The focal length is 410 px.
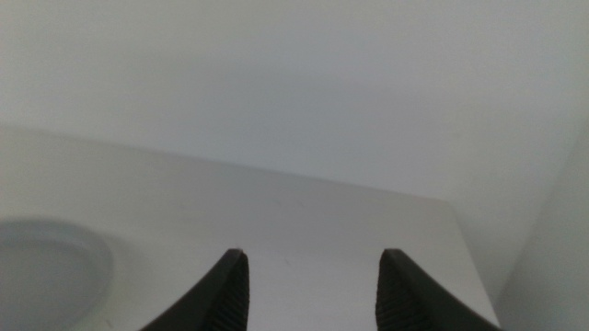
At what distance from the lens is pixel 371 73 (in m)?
0.581

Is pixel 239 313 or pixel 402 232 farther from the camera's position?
pixel 402 232

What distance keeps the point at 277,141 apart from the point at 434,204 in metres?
0.261

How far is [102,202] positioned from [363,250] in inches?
12.91

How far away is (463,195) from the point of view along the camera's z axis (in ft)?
2.134

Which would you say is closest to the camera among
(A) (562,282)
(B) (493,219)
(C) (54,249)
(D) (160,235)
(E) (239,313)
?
(E) (239,313)

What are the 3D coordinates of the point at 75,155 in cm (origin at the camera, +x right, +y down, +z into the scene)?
(-31.2, -1.7, 61.1)

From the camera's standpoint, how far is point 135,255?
44.4 centimetres

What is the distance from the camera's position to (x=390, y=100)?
0.596m

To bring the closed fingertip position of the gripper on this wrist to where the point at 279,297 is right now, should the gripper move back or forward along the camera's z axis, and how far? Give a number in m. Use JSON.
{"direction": "forward", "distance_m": 0.297}

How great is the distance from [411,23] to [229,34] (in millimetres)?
245

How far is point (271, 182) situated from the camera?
0.630 m

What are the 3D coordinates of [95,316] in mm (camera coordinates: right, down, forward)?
(-169, 130, 365)

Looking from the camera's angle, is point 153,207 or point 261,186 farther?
point 261,186

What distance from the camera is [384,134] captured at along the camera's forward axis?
620 mm

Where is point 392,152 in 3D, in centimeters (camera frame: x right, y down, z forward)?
(15.8, -2.3, 63.0)

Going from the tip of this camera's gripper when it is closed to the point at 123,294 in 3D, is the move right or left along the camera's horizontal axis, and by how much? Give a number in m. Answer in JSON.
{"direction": "left", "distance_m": 0.162}

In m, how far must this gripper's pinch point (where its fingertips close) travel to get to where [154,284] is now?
0.333

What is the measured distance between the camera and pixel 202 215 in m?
0.527

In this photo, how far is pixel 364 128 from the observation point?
2.027ft

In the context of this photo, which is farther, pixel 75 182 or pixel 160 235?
pixel 75 182

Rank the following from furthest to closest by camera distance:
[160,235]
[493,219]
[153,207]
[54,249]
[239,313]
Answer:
1. [493,219]
2. [153,207]
3. [160,235]
4. [54,249]
5. [239,313]

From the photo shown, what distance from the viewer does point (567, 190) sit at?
596mm

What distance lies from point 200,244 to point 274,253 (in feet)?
0.282

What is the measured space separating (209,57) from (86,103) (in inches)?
8.61

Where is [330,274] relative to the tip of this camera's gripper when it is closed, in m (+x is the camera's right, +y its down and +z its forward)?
(0.040, 0.086, 0.341)

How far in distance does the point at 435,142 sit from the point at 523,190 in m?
0.157
